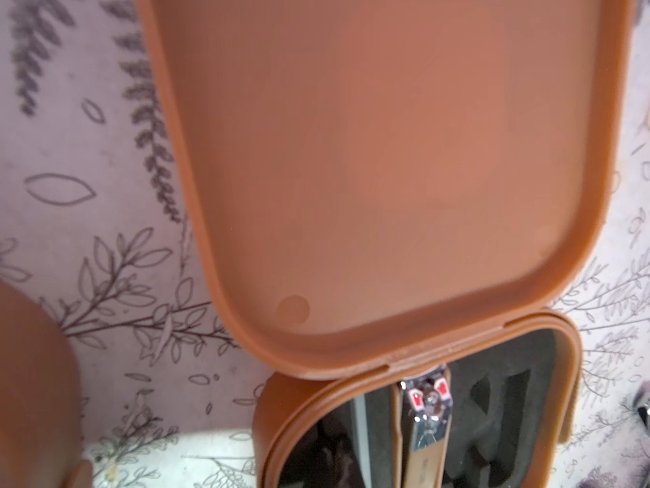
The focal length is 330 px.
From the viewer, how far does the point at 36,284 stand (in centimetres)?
6.6

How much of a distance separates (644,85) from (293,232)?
0.379 feet

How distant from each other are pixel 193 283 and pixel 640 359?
0.671ft

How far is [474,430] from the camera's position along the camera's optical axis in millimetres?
107

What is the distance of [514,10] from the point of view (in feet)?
0.231

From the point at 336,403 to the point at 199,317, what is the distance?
38mm

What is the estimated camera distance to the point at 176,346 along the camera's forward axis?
78mm

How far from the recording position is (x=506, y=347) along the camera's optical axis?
0.309ft

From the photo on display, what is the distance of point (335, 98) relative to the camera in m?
0.065

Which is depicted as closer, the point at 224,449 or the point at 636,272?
the point at 224,449

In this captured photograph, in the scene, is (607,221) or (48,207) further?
(607,221)

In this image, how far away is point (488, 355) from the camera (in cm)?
9.3

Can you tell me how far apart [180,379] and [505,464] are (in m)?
0.122

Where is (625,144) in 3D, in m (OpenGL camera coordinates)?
(0.096, 0.029, -0.102)

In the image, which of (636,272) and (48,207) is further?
(636,272)

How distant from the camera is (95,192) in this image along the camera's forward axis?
0.211 ft

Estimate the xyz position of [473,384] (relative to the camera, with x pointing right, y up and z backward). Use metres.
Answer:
(0.046, -0.041, -0.097)

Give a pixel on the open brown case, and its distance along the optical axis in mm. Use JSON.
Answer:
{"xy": [386, 137], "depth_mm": 69}
